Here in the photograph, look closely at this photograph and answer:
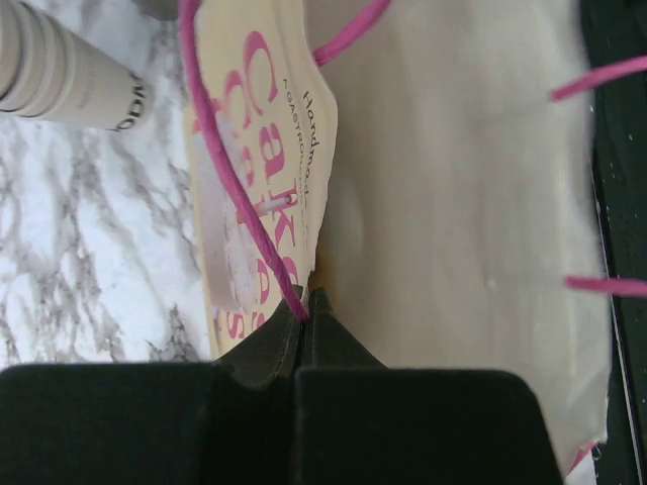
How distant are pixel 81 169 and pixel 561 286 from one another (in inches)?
19.98

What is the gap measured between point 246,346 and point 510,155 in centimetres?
30.9

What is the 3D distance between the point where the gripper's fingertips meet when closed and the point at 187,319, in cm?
31.5

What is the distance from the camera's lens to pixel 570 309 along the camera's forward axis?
0.324 m

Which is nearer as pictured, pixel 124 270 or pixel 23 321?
pixel 124 270

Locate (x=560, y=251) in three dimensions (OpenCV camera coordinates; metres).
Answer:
(0.194, 0.003, 0.325)

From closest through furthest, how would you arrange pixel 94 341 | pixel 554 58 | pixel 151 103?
1. pixel 554 58
2. pixel 151 103
3. pixel 94 341

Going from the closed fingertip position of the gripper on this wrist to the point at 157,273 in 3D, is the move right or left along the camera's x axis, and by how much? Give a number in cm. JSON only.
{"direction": "left", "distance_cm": 17.8}

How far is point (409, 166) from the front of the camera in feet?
1.095

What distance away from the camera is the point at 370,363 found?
8.0cm

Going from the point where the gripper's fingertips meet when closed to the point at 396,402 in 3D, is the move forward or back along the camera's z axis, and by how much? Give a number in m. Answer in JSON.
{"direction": "back", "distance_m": 0.117}

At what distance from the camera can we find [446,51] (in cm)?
32.8

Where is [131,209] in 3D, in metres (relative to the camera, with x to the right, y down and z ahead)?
(-0.215, -0.042, 0.435)

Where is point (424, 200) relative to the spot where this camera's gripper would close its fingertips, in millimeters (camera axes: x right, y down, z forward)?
(89, -58, 186)

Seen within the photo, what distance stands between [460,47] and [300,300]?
0.979ft

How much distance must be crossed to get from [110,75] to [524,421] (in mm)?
424

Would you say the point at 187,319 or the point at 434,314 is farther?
the point at 187,319

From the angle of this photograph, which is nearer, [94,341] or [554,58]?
[554,58]

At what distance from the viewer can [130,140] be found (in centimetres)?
43.1

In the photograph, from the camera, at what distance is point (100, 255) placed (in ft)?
1.474

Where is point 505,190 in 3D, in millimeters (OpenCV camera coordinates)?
(150, -47, 329)

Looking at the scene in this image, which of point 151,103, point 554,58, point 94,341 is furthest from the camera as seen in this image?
point 94,341

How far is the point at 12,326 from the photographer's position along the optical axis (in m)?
0.490

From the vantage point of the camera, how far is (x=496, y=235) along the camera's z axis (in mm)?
331

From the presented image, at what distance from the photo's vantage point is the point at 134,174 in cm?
43.2

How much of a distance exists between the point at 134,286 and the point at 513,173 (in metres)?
0.399

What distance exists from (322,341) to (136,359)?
0.423m
